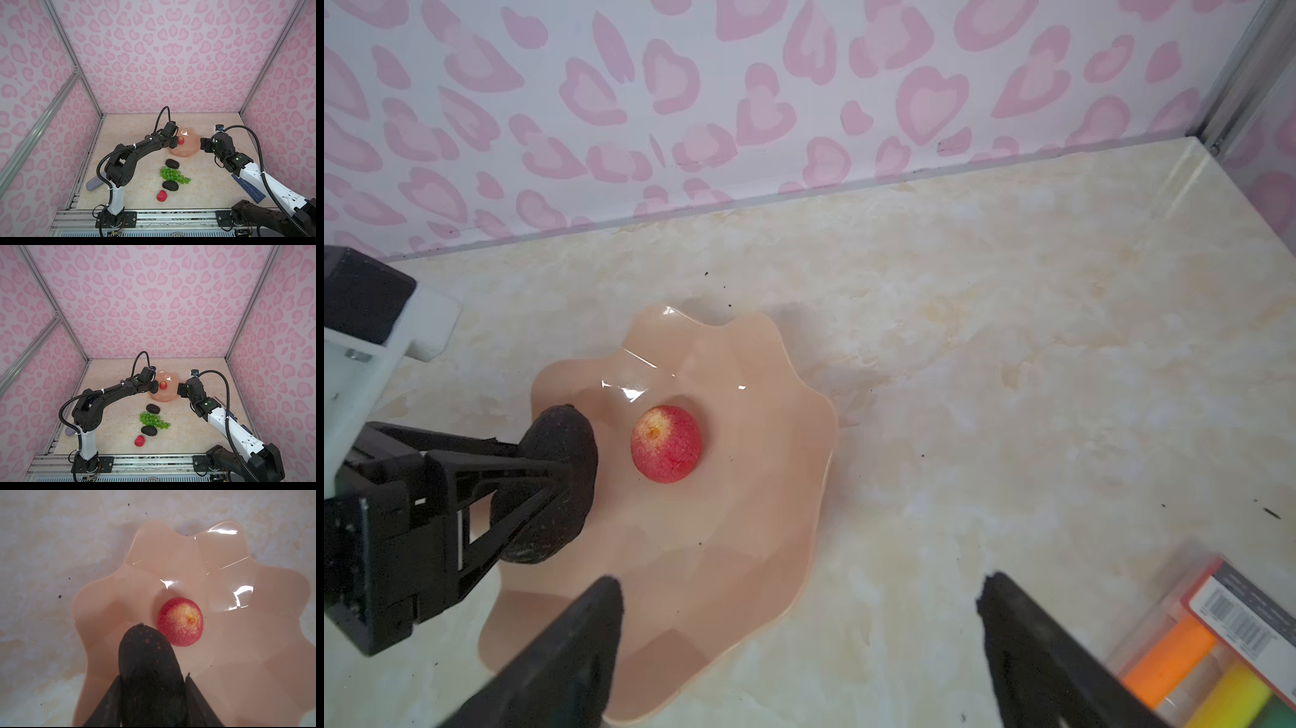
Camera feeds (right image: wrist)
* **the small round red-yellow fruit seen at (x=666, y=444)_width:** 5.0 cm
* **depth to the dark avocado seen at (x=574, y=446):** 26.8 cm
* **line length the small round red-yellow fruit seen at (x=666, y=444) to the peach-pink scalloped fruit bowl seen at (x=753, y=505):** 7.4 cm
